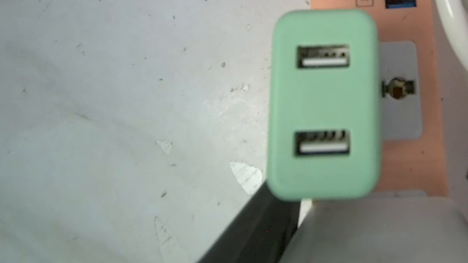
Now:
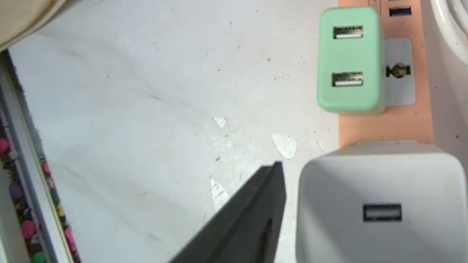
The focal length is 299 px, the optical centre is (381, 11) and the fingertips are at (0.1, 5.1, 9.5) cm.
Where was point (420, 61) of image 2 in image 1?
[429, 74]
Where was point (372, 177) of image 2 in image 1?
out of view
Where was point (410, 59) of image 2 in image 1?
[415, 71]
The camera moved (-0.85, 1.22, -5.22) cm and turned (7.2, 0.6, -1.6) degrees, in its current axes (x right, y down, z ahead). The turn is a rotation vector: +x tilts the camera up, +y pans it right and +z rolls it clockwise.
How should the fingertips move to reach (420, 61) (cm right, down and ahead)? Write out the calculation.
In image 1: (429, 74)
Lens distortion: small
Without the rotation = (429, 74) rotated by (-7.2, -0.6, 1.6) degrees = (425, 116)
Disparity in y = 116 - 61 = 55 px
Pixels from centre = 116 - 11 = 105 px
Depth = (focal length * move down - pixels from centre * move ahead) / disparity = (299 * 1.22 - 105 * (-5.22)) / 55 = (364.78 - (-548.1)) / 55 = 912.88 / 55 = 16.6 cm
Right of the camera ≈ 2.2 cm
Down from the camera ≈ 2.6 cm
From the fingertips = (right, down, depth) - fingertips = (2.2, 2.6, 16.6) - (0.1, 5.1, 9.5) = (2.1, -2.5, 7.1) cm
Would the fingertips close on that exact spot? no
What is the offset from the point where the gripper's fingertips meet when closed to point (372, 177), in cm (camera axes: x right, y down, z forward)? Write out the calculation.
In image 1: out of view, so can't triangulate
Depth by eye ≈ 9.1 cm
Right of the camera ≈ -0.3 cm
Down from the camera ≈ 4.8 cm
From the fingertips = (right, down, depth) - fingertips = (-0.3, 4.8, 9.1) - (0.1, 5.1, 9.5) = (-0.4, -0.3, -0.4) cm
Would the fingertips close on that exact spot? yes
